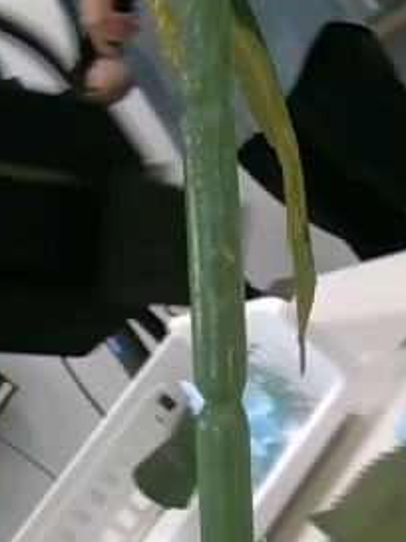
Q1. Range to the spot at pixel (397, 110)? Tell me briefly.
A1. In this image, the depth of the spot at pixel (397, 110) is roughly 152.1 centimetres.

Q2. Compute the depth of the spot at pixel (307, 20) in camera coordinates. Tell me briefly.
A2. In this image, the depth of the spot at pixel (307, 20) is roughly 144.9 centimetres.

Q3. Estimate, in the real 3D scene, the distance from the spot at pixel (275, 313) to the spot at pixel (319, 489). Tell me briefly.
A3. distance from the spot at pixel (275, 313) to the spot at pixel (319, 489) is roughly 14.7 centimetres

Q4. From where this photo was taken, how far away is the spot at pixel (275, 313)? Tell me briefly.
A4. Relative to the camera, the spot at pixel (275, 313) sits at a depth of 64.5 centimetres.

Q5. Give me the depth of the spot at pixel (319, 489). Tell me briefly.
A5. Along the camera's viewing axis, the spot at pixel (319, 489) is 61.2 centimetres out.

